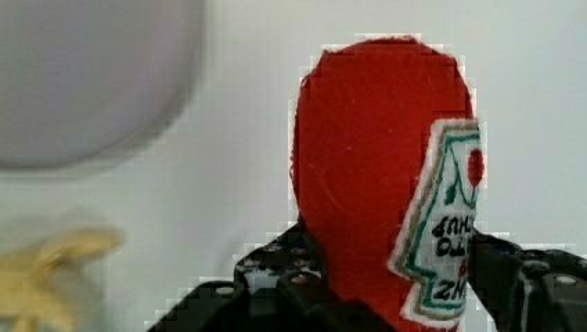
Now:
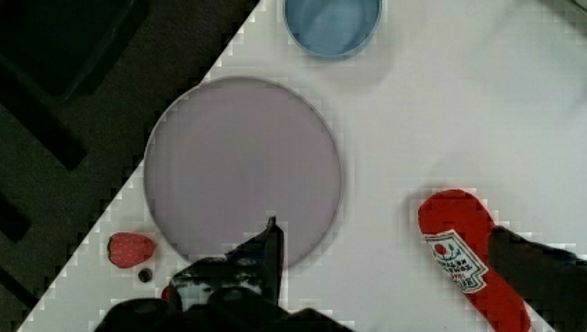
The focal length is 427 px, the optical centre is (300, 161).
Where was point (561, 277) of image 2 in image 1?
on the gripper
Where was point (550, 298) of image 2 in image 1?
on the gripper
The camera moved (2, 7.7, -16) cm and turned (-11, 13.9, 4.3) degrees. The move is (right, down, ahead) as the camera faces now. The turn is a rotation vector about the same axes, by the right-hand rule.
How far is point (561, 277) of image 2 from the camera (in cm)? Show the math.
Match in image 1: it moves with the camera, so can't triangulate
Estimated depth ≈ 12.4 cm
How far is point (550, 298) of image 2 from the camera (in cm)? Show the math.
Match in image 1: it moves with the camera, so can't triangulate
Estimated depth ≈ 13.0 cm
